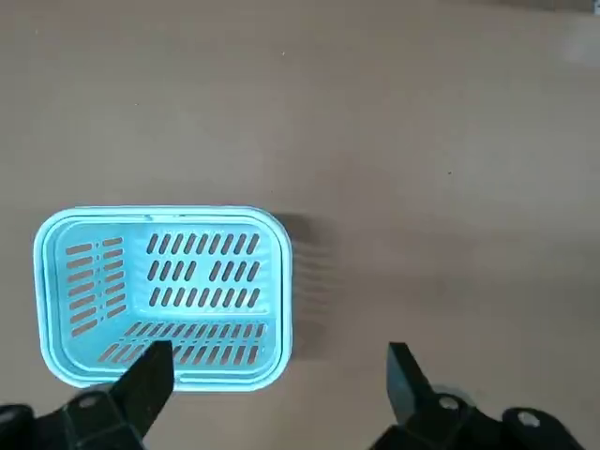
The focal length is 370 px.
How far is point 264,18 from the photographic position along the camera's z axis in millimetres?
586

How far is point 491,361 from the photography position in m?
0.638

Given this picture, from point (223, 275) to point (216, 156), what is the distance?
203mm

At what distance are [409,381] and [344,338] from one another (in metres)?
0.552

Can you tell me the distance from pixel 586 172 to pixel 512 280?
0.215 meters

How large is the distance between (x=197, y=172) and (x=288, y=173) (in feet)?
0.506

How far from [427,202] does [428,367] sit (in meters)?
0.294

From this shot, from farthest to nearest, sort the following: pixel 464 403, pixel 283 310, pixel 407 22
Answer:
1. pixel 407 22
2. pixel 283 310
3. pixel 464 403

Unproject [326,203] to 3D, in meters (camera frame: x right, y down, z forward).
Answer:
(0.042, -0.044, 0.616)

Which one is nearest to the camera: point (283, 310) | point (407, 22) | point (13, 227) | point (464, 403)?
point (464, 403)

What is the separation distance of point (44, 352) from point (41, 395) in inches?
11.40

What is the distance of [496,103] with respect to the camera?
0.591 meters

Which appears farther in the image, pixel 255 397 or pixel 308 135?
pixel 255 397

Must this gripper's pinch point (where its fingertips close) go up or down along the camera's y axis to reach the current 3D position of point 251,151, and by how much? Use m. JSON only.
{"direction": "up", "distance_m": 0.183}

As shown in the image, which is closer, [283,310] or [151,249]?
[283,310]

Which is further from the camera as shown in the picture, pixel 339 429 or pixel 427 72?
pixel 339 429

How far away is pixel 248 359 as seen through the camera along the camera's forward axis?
0.506m

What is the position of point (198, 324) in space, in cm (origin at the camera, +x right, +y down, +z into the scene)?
(-17.5, 16.1, 61.6)

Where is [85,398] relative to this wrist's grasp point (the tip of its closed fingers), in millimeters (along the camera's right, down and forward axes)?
(-49, -5, -60)

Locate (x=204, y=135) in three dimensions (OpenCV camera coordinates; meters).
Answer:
(-0.162, -0.159, 0.609)

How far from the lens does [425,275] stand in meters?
0.624

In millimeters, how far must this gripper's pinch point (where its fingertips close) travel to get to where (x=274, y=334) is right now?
402

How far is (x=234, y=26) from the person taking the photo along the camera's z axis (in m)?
0.589

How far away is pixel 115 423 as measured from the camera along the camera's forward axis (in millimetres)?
83

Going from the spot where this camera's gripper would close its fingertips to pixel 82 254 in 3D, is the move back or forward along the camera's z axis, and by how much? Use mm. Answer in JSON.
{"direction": "forward", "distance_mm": 356}

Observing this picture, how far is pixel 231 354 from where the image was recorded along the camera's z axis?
516 mm

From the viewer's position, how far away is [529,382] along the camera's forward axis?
640 mm
